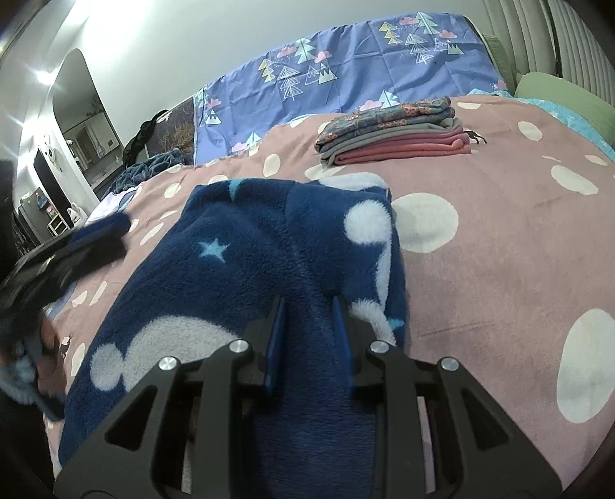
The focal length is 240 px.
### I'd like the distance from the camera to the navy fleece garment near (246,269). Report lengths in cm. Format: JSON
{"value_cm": 13.4}

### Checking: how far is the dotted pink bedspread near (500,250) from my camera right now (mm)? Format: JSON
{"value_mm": 129}

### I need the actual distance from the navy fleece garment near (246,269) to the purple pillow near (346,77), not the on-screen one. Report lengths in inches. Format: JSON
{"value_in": 38.9}

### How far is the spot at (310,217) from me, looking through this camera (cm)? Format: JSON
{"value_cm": 14.4}

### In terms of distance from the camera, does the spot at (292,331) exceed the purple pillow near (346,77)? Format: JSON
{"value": false}

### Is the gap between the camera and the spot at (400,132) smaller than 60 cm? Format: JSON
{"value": true}

